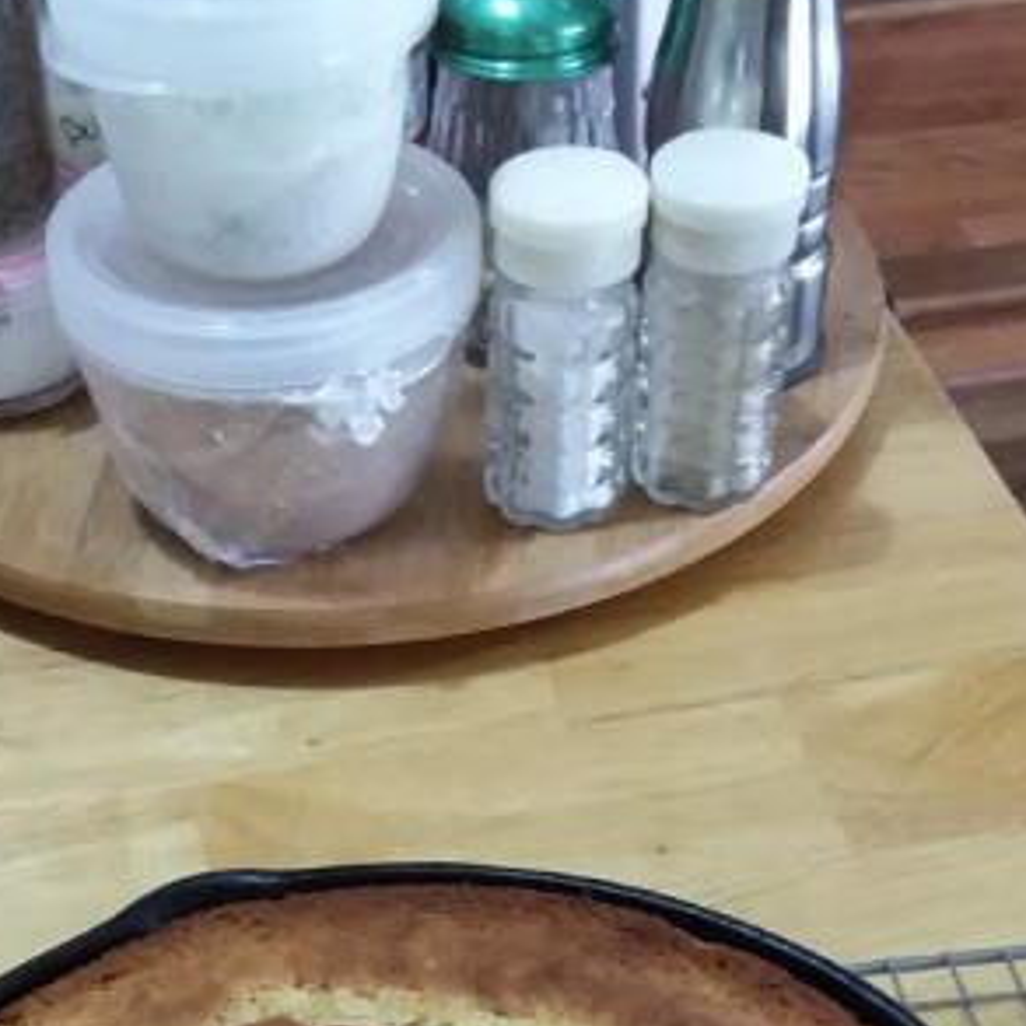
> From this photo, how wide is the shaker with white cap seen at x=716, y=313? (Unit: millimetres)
Something like 38 mm.
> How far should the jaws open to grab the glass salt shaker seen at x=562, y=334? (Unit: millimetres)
Close to 39 mm.
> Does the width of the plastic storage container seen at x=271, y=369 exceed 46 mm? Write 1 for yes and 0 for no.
1
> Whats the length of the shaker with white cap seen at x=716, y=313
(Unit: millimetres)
104 mm or so.
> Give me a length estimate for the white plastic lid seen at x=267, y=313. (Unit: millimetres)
I'd guess 111 mm.
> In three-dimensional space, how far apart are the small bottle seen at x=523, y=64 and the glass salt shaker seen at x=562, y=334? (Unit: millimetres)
Around 89 mm, point to point.
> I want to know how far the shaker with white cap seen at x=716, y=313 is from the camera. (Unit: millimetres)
837 mm, roughly.
